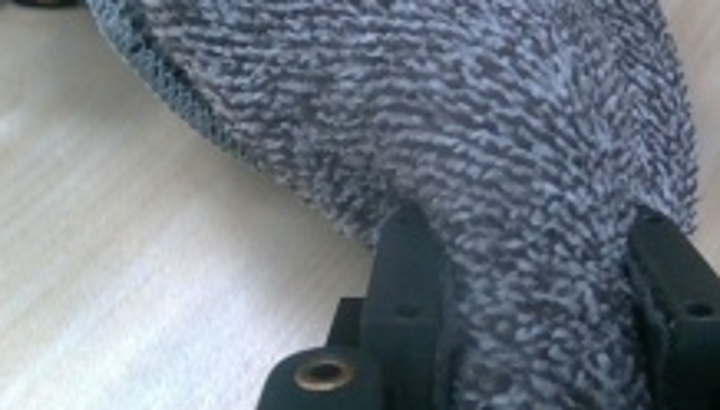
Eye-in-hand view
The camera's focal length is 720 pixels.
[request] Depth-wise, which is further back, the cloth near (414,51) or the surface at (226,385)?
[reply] surface at (226,385)
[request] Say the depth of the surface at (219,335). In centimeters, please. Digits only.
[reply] 13.6
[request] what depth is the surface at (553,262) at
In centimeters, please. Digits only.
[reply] 8.0
